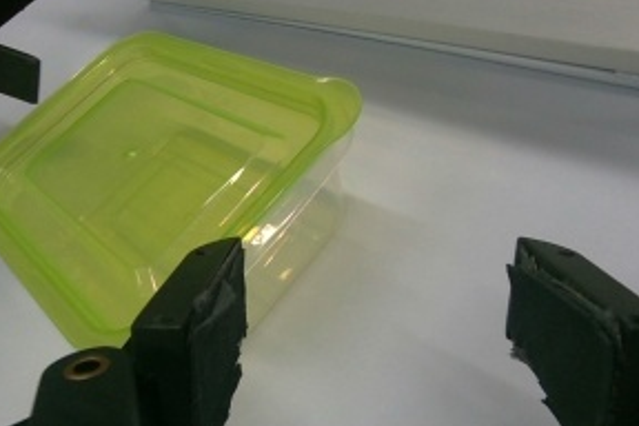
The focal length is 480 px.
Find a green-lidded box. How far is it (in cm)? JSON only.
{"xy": [61, 187], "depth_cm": 19.1}
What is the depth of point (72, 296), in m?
0.15
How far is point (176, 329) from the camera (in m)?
0.07
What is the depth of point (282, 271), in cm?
18.7
